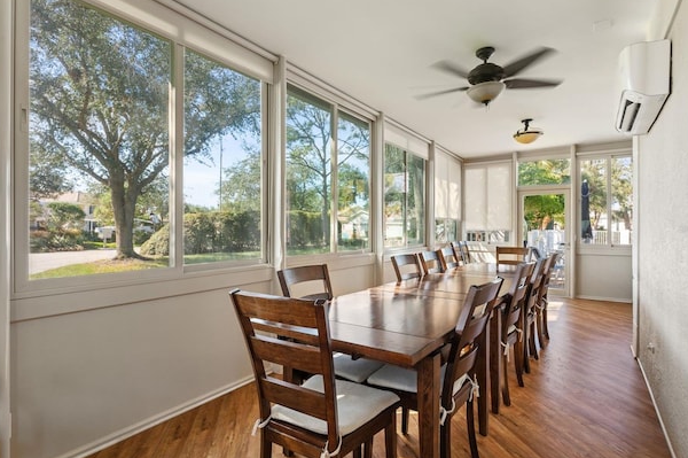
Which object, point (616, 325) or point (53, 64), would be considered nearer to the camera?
point (53, 64)

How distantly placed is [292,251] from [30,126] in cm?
210

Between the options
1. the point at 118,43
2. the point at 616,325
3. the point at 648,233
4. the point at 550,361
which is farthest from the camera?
the point at 616,325

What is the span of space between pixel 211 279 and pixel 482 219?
241 inches

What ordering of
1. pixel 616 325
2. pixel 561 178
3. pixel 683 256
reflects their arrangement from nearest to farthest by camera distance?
pixel 683 256 → pixel 616 325 → pixel 561 178

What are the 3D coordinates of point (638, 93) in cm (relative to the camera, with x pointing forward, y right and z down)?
(207, 168, -77)

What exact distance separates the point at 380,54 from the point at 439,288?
2.05 m

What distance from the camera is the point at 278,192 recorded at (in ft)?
10.5

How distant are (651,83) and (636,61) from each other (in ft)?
0.48

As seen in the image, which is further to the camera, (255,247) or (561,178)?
(561,178)

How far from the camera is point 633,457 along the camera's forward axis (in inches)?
75.8

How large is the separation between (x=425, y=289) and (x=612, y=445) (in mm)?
1351

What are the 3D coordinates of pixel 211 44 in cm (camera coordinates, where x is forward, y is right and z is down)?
(276, -98, -137)

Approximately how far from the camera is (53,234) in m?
1.99

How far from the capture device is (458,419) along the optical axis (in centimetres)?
238

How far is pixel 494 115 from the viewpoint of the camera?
189 inches

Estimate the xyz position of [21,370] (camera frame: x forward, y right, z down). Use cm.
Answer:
(182, -156, 68)

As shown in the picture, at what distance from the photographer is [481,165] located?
7499mm

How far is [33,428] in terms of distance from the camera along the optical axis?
185 centimetres

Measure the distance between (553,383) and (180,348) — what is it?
2793mm

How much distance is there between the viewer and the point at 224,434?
2.21 meters

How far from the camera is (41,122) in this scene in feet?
6.34

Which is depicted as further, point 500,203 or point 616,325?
point 500,203
